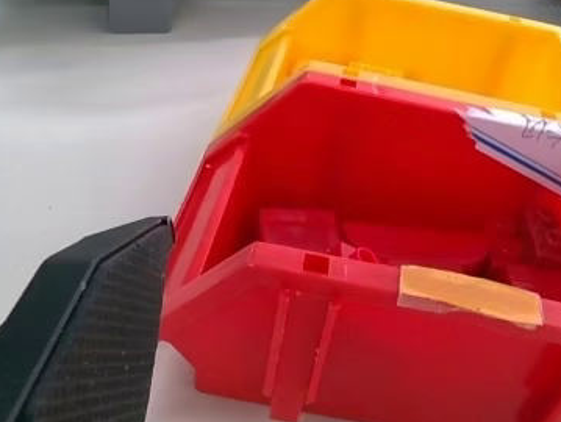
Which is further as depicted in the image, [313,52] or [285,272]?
[313,52]

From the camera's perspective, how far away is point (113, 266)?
0.262 feet

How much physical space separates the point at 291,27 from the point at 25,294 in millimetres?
298

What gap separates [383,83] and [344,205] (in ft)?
0.18

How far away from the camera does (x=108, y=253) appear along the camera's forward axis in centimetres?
8.2

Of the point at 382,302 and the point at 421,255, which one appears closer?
the point at 382,302

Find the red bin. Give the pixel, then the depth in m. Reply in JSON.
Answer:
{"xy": [413, 272], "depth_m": 0.161}

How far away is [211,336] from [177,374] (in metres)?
0.04

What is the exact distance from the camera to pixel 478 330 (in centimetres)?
16.4

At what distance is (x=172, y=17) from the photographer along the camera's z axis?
426 millimetres

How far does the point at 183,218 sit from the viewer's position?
237mm

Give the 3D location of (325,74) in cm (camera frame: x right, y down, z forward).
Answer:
(1.8, -5.3, 24.0)

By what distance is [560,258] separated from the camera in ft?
0.76

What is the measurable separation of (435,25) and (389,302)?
0.724 ft

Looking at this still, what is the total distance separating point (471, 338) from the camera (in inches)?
6.56

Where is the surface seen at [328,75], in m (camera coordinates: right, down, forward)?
(0.019, -0.052, 0.239)

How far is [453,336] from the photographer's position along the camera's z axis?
0.549 ft

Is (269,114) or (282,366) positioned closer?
(282,366)
